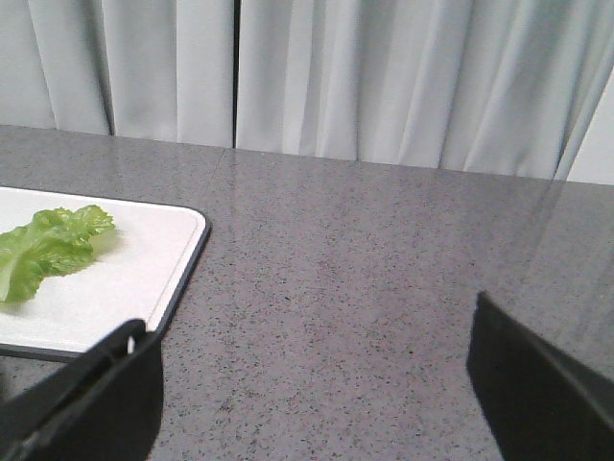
Hey, is the lettuce seen at (48, 249) within 0.3m of your fingertips right now? Write 1 for yes and 0 for no.
Answer:
0
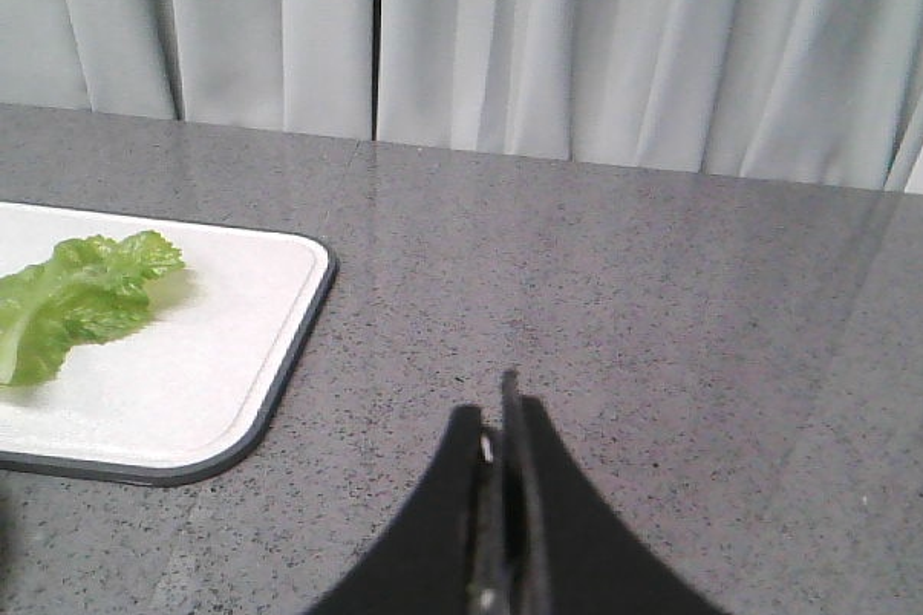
Hey, is the board seen at (198, 364) within 0.3m of your fingertips right now? Write 1 for yes and 0 for no.
Answer:
0
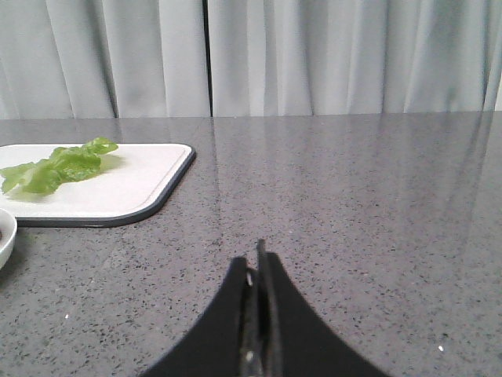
Hey, is the cutting board seen at (118, 189) within 0.2m of your fingertips right now? Write 1 for yes and 0 for no.
Answer:
0
